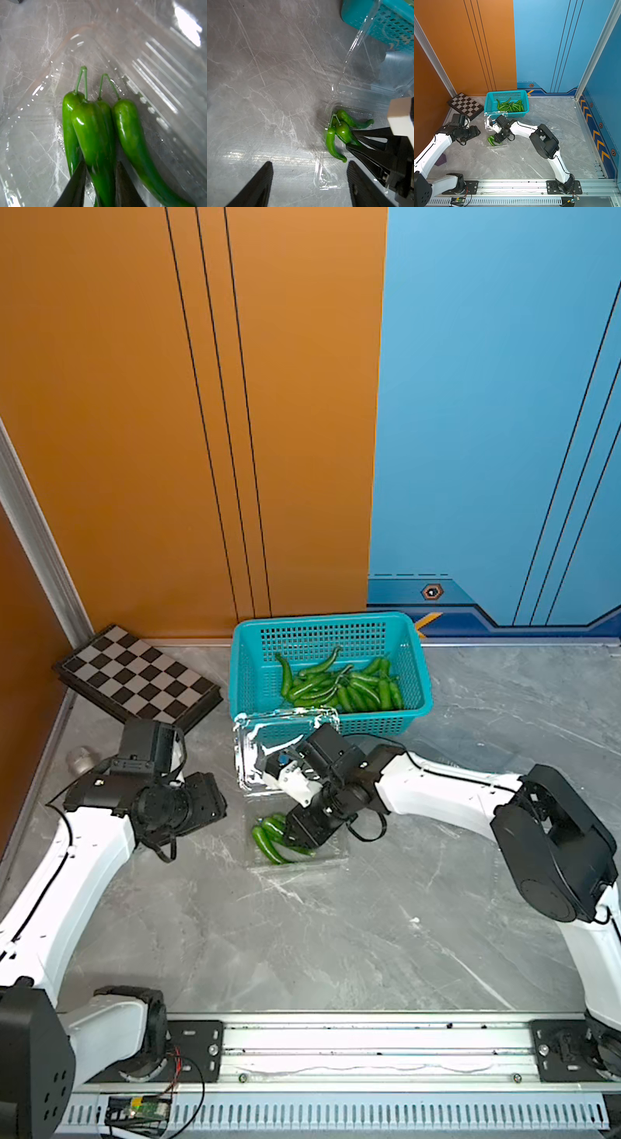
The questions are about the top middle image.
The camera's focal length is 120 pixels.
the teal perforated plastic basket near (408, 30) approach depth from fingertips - 14.8 centimetres
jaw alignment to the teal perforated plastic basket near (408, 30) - right 15.5 centimetres; up 10.0 centimetres
